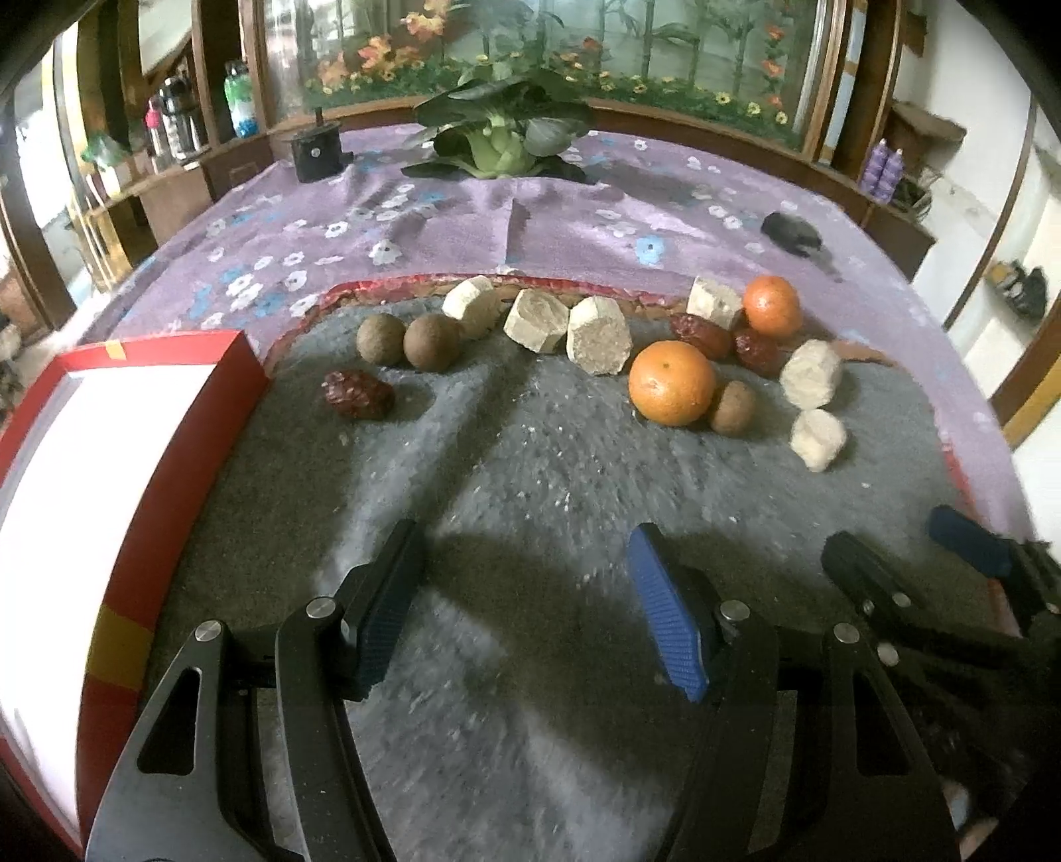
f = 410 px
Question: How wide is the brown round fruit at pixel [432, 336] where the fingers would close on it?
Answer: 2.2 centimeters

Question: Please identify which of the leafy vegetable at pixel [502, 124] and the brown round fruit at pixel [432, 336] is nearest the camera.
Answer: the brown round fruit

